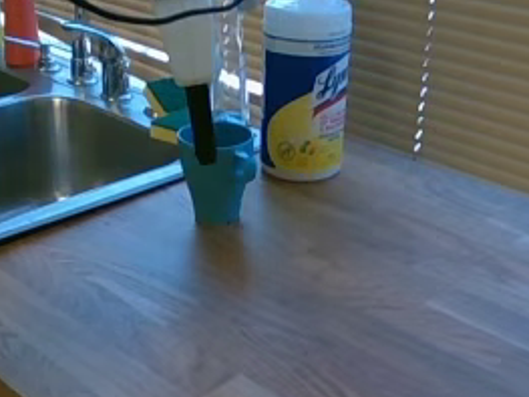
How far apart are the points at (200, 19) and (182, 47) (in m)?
0.03
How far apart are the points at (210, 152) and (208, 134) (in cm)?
2.1
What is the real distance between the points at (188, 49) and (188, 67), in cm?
1.5
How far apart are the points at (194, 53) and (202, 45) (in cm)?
1.0
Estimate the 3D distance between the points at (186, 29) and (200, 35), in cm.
1.3
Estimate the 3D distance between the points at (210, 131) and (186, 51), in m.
0.10
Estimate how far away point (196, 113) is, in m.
0.74
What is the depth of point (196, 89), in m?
0.73
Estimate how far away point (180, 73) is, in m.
0.68
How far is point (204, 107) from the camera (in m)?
0.74
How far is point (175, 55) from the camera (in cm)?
66.9
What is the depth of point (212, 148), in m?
0.77
